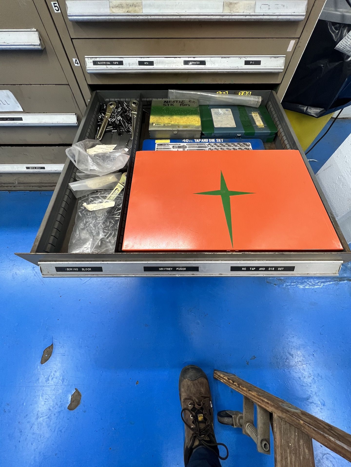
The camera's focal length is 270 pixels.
Prompt: Quick one: how much further out is the clear plastic bag of hardware at pixel [99, 157] than the orange case with green star logo at pixel [225, 204]?
[A] 3.6 in
[B] 10.1 in
[C] 2.2 in
[D] 6.0 in
Response: D

Prompt: Give me the range from the camera to the label reading whitney punch.
[A] 25.7 in
[B] 51.2 in
[C] 102.0 in
Response: A

Prompt: From where this photo was taken, how far away is the drawer label holder at pixel [186, 63]?
[A] 21.9 in
[B] 33.6 in
Response: B

